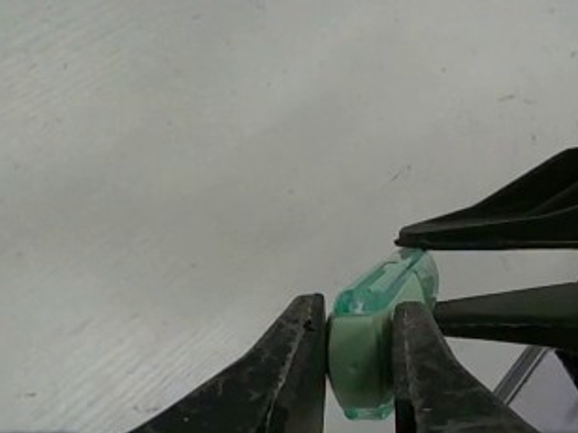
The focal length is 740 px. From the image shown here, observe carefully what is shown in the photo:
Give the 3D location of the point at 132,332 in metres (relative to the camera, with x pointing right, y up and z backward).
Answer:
(-0.075, -0.057, -0.375)

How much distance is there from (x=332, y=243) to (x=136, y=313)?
11.8cm

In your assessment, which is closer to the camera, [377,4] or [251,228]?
[251,228]

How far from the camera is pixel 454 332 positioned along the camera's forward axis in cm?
21.2

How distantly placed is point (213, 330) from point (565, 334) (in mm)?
228

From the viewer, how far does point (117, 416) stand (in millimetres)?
368

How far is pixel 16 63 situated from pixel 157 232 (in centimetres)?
10.2

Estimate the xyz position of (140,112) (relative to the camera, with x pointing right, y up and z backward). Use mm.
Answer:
(-74, 53, -387)

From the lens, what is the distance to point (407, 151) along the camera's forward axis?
462 millimetres

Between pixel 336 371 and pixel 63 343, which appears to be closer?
pixel 336 371

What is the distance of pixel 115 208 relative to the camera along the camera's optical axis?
1.239 ft

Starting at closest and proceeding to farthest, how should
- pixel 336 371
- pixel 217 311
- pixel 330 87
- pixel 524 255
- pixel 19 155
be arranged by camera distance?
pixel 336 371 → pixel 19 155 → pixel 217 311 → pixel 330 87 → pixel 524 255

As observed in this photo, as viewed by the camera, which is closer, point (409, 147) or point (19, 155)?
point (19, 155)

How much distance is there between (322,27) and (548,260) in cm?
22.9

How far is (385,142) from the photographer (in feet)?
1.49

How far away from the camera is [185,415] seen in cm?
8.9

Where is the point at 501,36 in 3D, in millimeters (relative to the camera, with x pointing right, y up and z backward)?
(150, 127, -509)

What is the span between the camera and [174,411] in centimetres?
9.2

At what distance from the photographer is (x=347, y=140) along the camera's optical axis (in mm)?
443

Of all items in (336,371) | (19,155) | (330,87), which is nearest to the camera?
(336,371)

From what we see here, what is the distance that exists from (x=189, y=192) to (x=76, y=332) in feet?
0.29

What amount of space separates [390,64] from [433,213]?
0.321 feet

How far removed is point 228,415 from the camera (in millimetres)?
89
